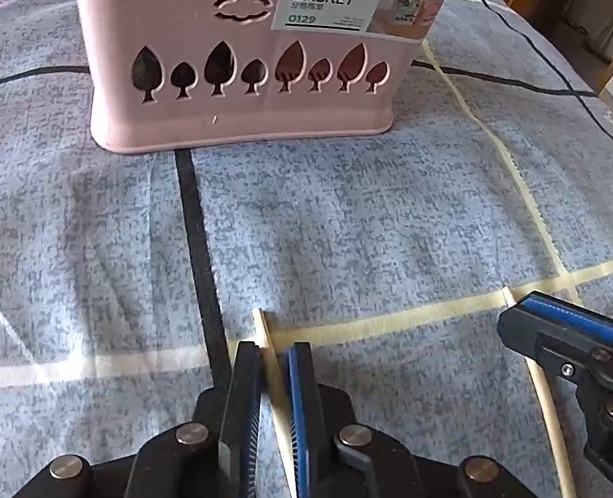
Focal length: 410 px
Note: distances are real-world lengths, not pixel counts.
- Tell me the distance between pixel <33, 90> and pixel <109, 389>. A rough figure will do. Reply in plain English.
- The 3D distance between pixel <33, 90> and pixel <109, 389> comes to 15 cm.
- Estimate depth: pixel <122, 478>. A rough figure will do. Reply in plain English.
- Along the camera's viewing axis, pixel <122, 478> is 7 cm out.
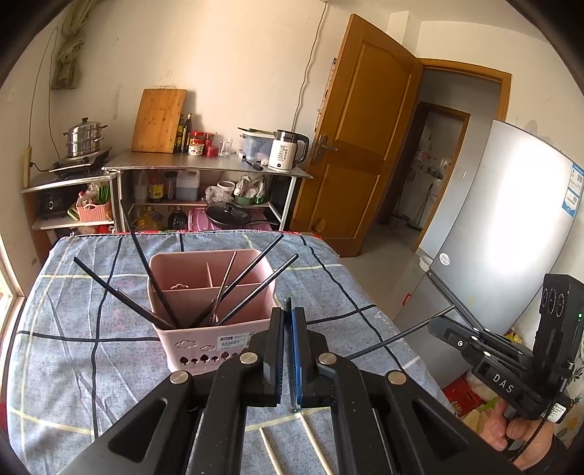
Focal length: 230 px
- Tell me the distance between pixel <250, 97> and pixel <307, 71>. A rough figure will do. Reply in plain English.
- The 3D distance between pixel <250, 97> and pixel <307, 71> comes to 49 cm.
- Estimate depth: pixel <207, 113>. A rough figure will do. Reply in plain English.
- Along the camera's viewing axis, pixel <207, 113> is 122 cm out.
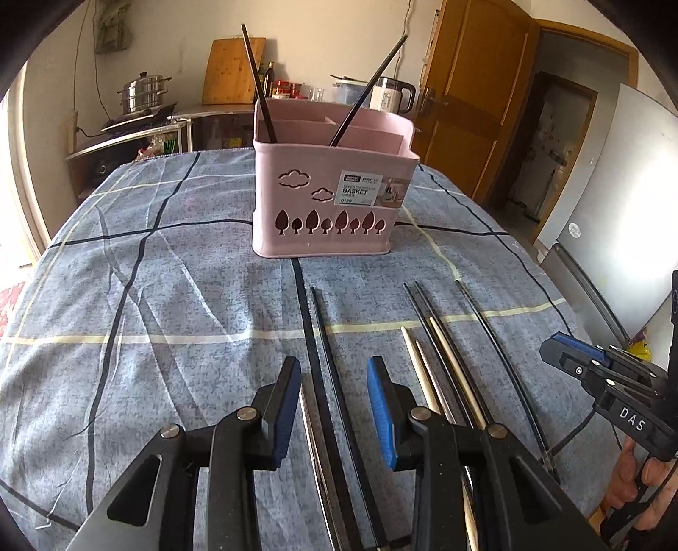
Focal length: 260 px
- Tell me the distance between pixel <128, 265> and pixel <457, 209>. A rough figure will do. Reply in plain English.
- The 3D distance between pixel <128, 265> and pixel <457, 209> comes to 49 cm.
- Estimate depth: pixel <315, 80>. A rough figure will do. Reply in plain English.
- Along the camera's viewing axis, pixel <315, 80> is 113 cm out.
